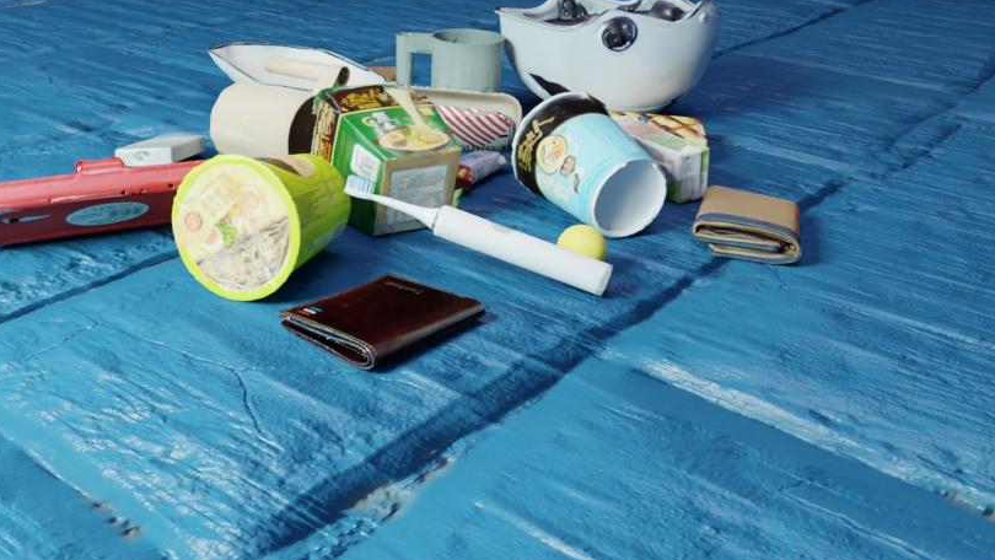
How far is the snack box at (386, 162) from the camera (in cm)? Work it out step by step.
Endpoints: (383, 84), (383, 236)
Physical span: about 13.6 cm
Apparent span = 236 - 84 = 152 px
Focal length: about 1130 px
Distance = focal length * physical span / apparent span = 1130 * 13.6 / 152 = 101.1 cm
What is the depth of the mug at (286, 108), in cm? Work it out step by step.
Endpoints: (215, 148), (348, 68)
Physical span: about 15.7 cm
Apparent span = sqrt((348 - 215)^2 + (148 - 68)^2) = 155 px
Distance = focal length * physical span / apparent span = 1130 * 15.7 / 155 = 114.5 cm
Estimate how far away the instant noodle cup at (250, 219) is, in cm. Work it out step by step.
Endpoints: (171, 222), (347, 222)
Physical span: about 14.0 cm
Apparent span = 347 - 171 = 176 px
Distance = focal length * physical span / apparent span = 1130 * 14.0 / 176 = 89.9 cm
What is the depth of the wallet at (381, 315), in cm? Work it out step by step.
Endpoints: (279, 314), (484, 308)
Physical span: about 14.9 cm
Apparent span = sqrt((484 - 279)^2 + (314 - 308)^2) = 205 px
Distance = focal length * physical span / apparent span = 1130 * 14.9 / 205 = 82.1 cm
